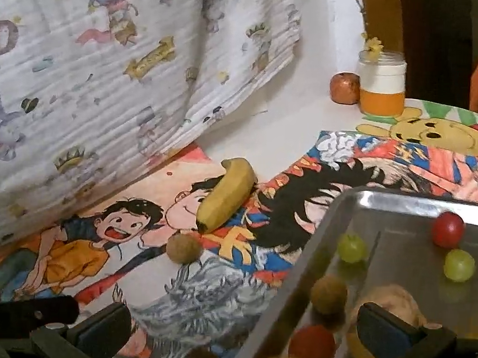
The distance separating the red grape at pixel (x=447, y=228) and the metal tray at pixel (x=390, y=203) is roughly eight centimetres.
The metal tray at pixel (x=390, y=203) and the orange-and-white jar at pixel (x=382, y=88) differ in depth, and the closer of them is the metal tray.
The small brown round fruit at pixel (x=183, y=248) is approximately three centimetres in width.
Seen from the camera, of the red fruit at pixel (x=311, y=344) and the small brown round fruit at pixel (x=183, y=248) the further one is the small brown round fruit.
